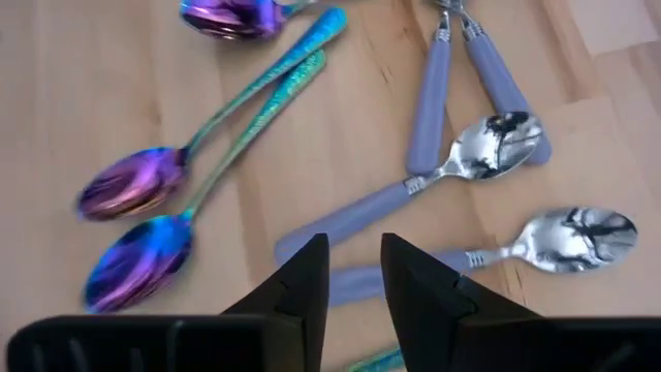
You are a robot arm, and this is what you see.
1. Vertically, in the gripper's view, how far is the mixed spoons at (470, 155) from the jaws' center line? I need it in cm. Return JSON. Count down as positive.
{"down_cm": -0.6}
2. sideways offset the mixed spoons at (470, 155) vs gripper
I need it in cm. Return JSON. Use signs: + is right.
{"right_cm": 7.0}
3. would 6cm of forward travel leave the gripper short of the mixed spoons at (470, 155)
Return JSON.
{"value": true}
